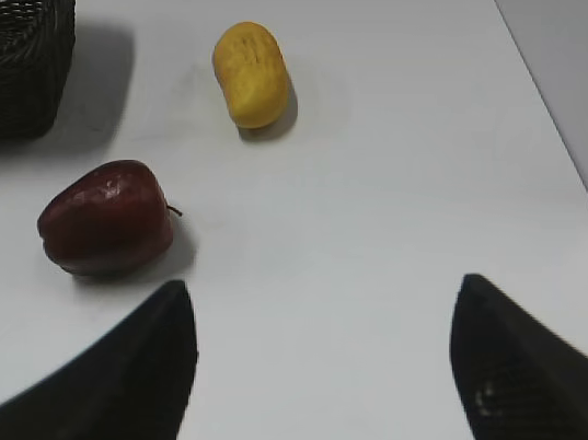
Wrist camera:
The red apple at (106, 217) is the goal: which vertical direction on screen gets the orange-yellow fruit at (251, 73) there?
Down.
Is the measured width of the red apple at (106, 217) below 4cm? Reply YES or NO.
NO.
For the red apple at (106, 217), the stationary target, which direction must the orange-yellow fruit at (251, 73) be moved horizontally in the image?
Left.
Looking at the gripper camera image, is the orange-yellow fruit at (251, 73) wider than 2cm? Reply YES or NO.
YES.
